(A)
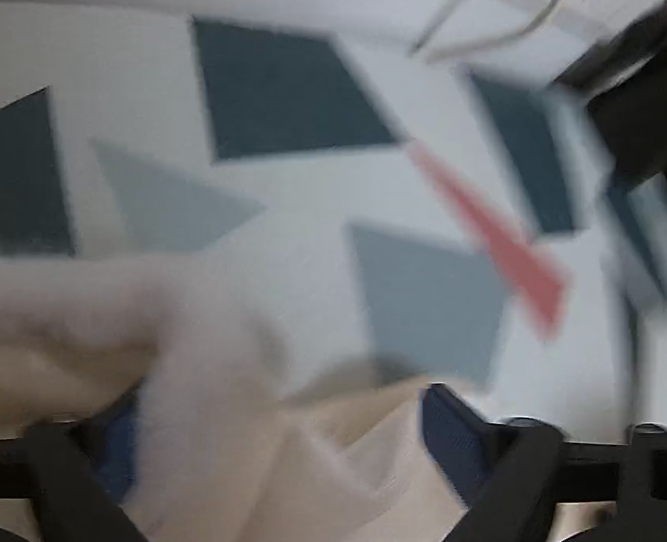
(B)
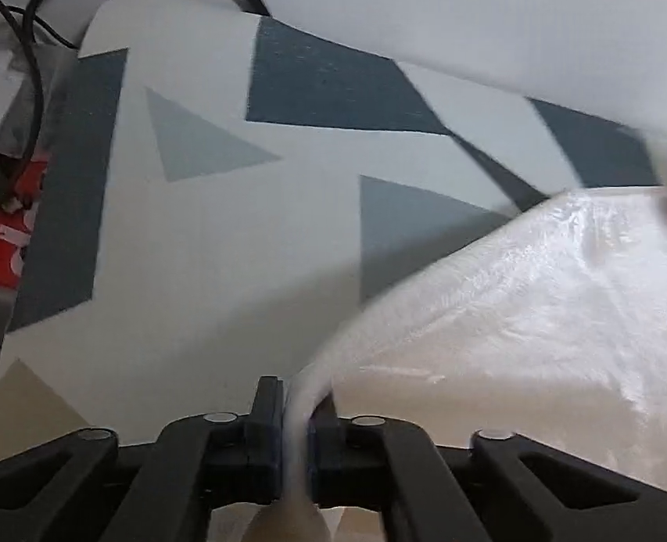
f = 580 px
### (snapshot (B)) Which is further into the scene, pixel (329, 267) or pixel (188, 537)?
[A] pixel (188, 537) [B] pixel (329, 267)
B

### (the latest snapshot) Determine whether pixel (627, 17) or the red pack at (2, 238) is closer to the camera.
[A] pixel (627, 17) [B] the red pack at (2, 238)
B

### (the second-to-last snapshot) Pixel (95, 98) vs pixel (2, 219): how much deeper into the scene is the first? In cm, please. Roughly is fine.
3 cm.

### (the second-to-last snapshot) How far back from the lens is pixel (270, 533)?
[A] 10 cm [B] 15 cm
B

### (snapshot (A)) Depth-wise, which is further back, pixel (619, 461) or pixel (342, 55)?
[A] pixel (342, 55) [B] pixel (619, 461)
A

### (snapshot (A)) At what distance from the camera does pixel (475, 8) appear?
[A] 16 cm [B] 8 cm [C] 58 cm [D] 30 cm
D

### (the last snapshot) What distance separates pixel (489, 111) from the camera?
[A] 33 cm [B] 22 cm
A

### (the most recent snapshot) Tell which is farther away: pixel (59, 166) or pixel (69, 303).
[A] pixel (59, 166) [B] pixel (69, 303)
A

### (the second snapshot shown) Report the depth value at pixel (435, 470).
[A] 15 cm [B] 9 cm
B

